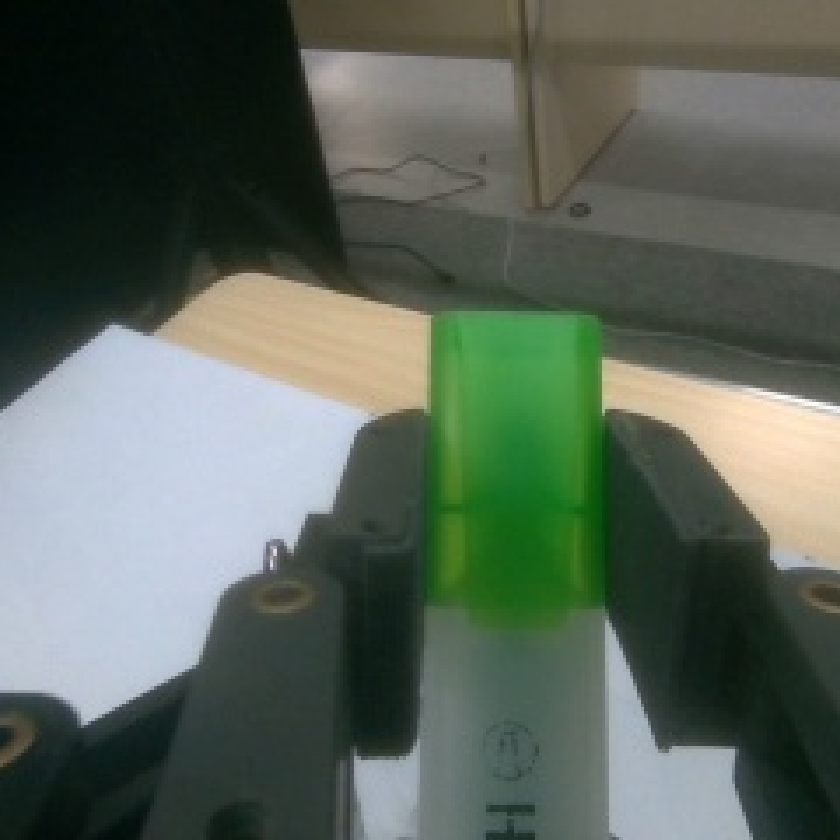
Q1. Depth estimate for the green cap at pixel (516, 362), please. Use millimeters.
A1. 87 millimeters or so.

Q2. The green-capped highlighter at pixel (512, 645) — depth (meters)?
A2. Maybe 0.085 meters.

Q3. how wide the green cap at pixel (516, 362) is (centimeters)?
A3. Looks like 2.0 centimeters.

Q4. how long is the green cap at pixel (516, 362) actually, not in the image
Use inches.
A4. 1.4 inches, roughly.

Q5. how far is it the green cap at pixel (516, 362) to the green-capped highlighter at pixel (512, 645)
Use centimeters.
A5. Estimated: 3.2 centimeters.

